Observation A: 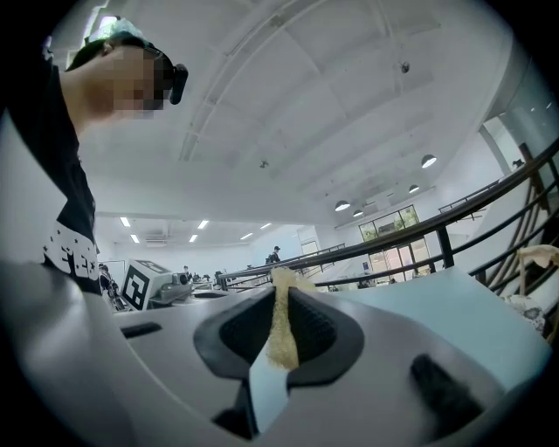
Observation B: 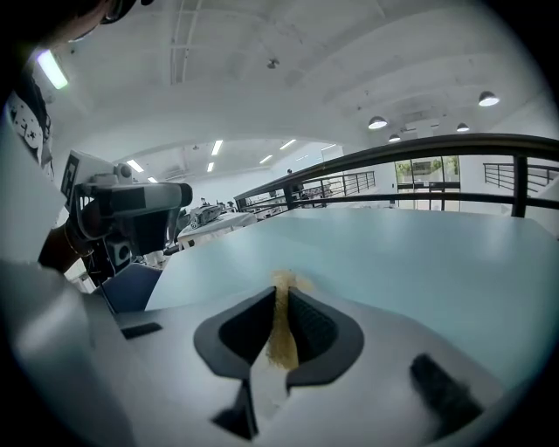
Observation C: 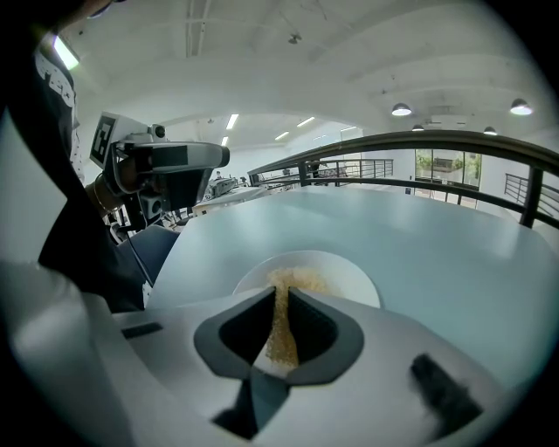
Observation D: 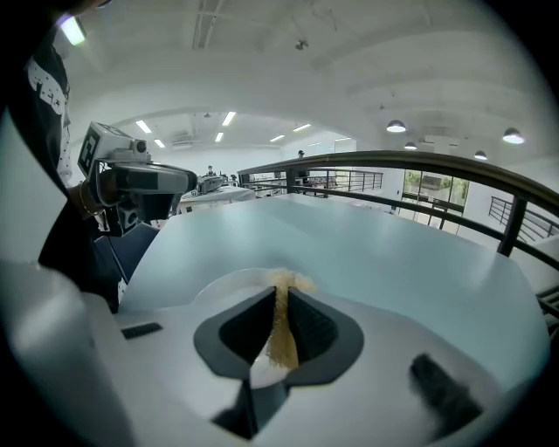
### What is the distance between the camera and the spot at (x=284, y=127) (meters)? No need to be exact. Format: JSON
{"answer_m": 5.3}

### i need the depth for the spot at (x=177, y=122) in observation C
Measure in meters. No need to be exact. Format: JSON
{"answer_m": 1.5}

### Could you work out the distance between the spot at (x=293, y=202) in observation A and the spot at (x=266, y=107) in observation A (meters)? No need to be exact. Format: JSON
{"answer_m": 3.1}

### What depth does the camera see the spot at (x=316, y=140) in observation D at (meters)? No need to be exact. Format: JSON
{"answer_m": 5.3}

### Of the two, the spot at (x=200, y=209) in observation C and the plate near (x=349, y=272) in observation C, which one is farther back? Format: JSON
{"answer": "spot at (x=200, y=209) in observation C"}

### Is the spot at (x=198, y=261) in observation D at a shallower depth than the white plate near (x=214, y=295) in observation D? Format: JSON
{"answer": false}

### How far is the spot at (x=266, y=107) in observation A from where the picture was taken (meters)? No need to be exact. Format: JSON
{"answer_m": 2.0}

